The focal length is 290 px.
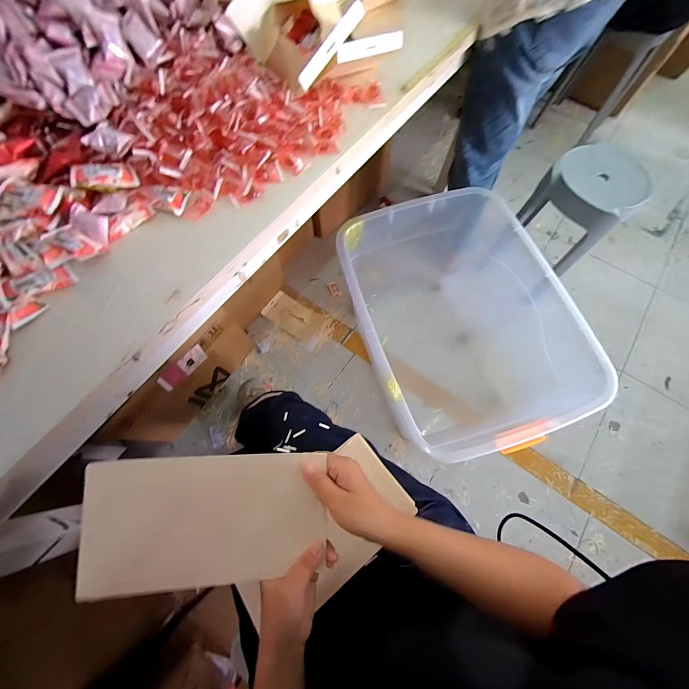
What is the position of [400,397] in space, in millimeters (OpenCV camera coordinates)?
(123, 115, 632)

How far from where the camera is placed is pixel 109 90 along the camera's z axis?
41.3cm

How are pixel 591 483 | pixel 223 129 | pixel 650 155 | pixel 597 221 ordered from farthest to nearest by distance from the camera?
1. pixel 650 155
2. pixel 591 483
3. pixel 597 221
4. pixel 223 129

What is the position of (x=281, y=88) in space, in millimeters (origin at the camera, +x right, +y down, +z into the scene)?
(-99, -404, 457)

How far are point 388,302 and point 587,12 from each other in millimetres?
814

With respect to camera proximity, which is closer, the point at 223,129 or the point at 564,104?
the point at 223,129

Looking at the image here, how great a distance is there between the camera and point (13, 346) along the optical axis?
12.88 inches

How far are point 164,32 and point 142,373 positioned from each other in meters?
0.51

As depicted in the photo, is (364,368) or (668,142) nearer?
(364,368)

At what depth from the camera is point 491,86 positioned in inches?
26.01

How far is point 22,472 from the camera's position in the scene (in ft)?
0.98

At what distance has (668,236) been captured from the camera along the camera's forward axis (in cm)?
126.3

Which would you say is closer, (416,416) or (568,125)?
(416,416)

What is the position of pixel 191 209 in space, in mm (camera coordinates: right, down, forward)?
(-214, -188, 405)

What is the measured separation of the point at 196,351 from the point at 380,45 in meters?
0.77

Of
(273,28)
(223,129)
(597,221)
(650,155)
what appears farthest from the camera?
(650,155)

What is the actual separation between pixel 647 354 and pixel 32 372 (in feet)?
5.53

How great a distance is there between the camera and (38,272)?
36.1cm

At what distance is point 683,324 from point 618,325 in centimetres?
23.4

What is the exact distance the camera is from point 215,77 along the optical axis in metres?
0.42

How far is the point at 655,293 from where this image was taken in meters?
1.15

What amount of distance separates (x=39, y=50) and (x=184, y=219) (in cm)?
29.4

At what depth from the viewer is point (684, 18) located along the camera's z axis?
1020 millimetres
